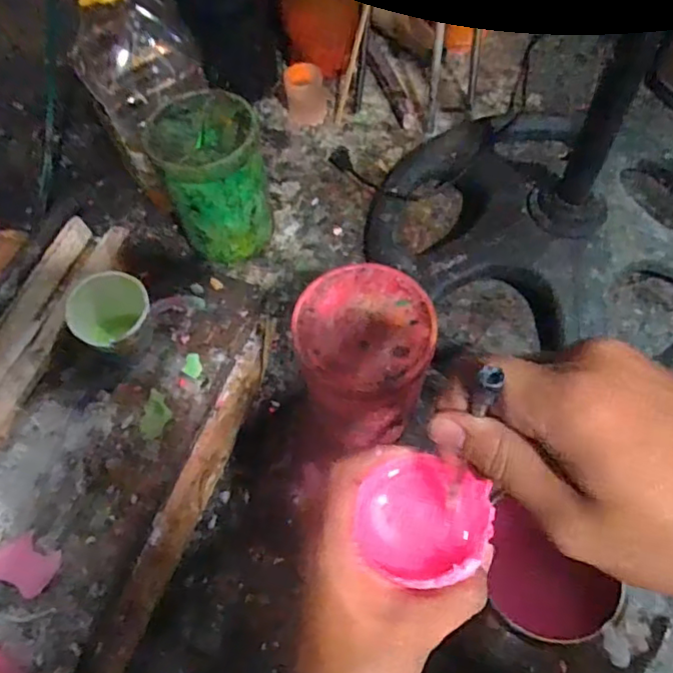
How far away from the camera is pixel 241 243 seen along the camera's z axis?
767 mm

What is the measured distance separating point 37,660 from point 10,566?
3.93 inches

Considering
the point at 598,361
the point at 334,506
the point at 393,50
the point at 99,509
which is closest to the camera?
the point at 598,361

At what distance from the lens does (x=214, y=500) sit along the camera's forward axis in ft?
2.08

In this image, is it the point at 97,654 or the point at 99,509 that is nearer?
the point at 97,654

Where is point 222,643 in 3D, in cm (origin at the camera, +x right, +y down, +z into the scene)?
(-11.7, 31.5, 58.4)

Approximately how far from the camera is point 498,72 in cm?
97.3

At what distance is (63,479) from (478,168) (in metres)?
0.69

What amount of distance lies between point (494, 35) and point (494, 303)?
535 millimetres

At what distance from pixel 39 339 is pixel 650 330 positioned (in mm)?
752

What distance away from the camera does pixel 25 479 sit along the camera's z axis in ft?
2.10

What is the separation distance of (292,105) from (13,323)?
52.0cm

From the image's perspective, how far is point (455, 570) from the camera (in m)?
0.30

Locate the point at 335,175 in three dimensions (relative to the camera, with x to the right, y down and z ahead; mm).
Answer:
(-1, -247, 876)

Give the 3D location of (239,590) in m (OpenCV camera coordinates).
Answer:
(-0.102, 0.268, 0.602)

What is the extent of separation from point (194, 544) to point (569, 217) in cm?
57.5

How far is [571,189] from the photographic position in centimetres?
69.6

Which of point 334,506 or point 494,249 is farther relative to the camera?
point 494,249

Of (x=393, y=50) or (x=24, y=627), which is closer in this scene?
(x=24, y=627)

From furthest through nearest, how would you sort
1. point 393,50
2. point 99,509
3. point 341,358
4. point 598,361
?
point 393,50
point 99,509
point 341,358
point 598,361

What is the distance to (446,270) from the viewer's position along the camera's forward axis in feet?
2.37

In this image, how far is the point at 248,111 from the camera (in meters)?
0.68

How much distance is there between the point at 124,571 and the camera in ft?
1.96
